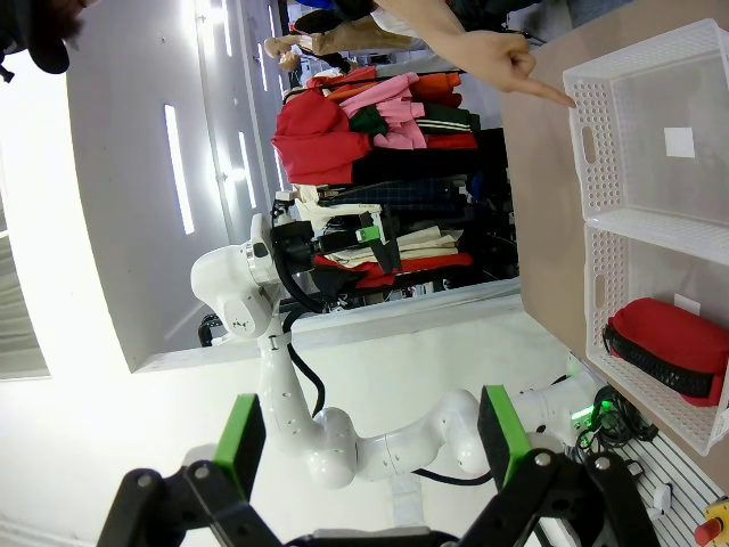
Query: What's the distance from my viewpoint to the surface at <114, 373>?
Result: 191.5 cm
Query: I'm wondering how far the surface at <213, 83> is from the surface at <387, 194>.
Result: 314.2 cm
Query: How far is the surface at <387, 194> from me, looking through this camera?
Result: 181.9 cm
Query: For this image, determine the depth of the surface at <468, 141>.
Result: 173.2 cm
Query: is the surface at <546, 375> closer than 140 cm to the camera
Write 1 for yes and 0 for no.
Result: 0
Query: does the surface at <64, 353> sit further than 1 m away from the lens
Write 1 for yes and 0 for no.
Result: 1
